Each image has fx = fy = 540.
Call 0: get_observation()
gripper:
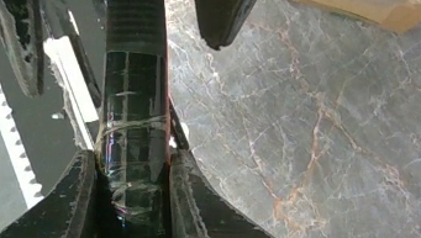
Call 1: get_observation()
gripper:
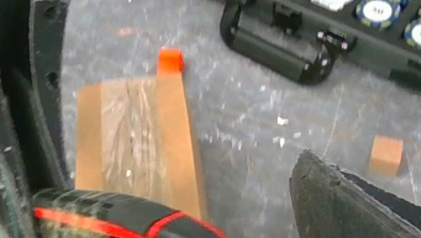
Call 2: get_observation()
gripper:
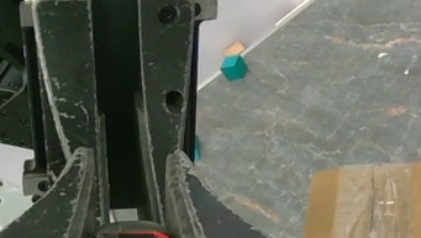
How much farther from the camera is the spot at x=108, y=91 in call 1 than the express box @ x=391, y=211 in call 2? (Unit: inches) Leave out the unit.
4.1
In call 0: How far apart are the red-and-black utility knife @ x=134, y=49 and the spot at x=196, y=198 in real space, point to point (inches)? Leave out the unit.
1.9
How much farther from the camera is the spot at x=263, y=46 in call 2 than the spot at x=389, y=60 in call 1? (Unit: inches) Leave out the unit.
9.7
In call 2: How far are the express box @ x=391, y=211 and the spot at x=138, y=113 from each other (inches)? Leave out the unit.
8.8
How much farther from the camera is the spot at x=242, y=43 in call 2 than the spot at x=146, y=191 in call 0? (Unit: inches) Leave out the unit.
30.0
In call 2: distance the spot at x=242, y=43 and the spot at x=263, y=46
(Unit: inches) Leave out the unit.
4.0
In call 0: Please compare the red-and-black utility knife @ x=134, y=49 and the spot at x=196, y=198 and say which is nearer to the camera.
spot at x=196, y=198
